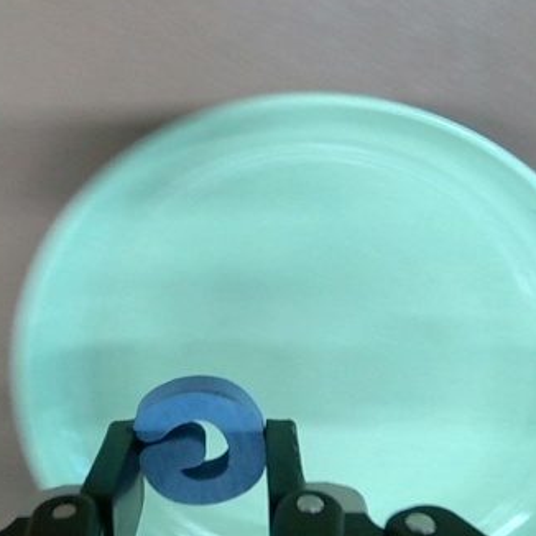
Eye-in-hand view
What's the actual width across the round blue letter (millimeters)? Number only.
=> 29
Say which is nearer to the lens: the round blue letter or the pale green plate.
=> round blue letter
